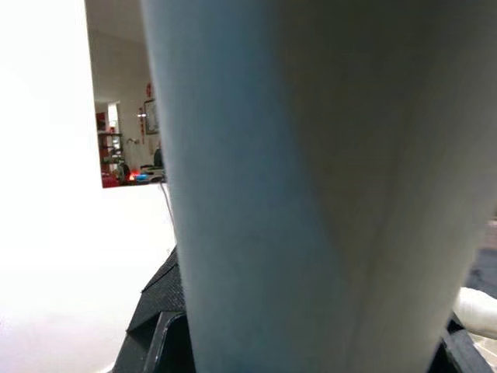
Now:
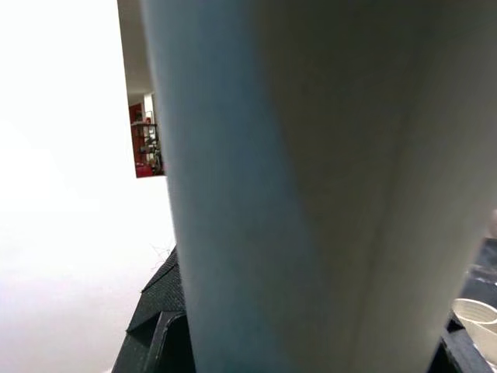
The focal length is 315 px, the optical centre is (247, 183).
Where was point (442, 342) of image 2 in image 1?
on the gripper
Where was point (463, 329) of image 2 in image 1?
on the gripper
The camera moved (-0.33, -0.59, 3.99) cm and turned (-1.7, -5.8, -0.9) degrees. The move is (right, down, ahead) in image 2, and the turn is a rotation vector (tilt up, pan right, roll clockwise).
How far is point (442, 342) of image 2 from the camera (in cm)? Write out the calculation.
Same point in image 1: it moves with the camera, so can't triangulate
Estimated depth: about 6.1 cm
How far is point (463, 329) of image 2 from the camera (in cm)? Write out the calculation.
Same point in image 1: it moves with the camera, so can't triangulate
Estimated depth: about 6.7 cm
